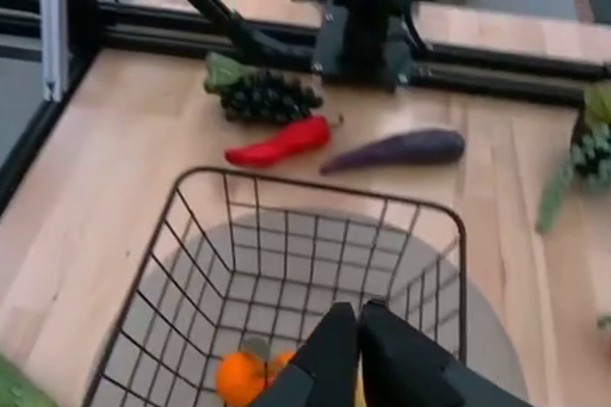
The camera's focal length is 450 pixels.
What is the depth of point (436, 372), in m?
0.070
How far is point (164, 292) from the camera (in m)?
0.414
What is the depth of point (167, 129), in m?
0.539
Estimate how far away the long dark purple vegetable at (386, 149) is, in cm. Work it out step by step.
Actual size ~ 14.5 cm
Edges: (338, 154), (464, 143)
Size in the image = sqrt((464 - 338)**2 + (154 - 143)**2) = 126 px
Distance from the camera = focal length * actual size / size in the image = 450 * 14.5 / 126 = 51.8 cm
